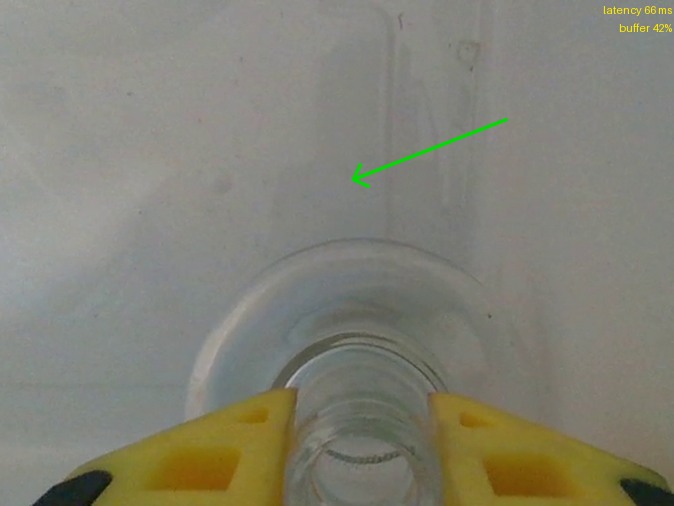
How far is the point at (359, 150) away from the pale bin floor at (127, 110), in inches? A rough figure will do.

3 inches

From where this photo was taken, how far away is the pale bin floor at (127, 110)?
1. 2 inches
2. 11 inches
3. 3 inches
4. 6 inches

4.

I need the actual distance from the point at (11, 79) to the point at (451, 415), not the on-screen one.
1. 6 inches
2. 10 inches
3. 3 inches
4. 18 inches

1.

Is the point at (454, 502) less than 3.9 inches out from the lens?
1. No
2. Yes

2.

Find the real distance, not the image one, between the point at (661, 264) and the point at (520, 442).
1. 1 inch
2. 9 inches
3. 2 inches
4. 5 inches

4.

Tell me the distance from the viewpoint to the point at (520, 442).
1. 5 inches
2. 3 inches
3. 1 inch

2.

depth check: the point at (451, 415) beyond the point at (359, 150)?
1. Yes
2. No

2.

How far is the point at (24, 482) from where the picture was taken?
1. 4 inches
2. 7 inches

2.

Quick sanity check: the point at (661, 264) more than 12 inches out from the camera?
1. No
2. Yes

1.

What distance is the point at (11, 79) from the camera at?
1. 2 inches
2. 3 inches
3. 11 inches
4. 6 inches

4.

